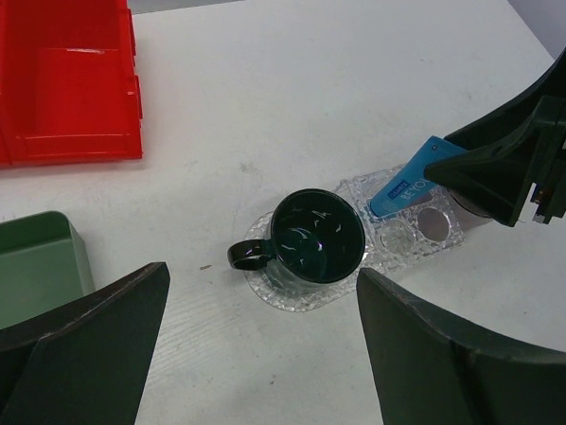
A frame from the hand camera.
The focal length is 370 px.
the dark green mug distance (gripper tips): 25.4cm
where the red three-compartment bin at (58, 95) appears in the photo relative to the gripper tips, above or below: Above
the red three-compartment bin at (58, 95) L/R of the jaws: Left
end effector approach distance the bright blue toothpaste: 17.7cm
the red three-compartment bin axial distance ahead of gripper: 29.6cm
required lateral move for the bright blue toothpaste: Right
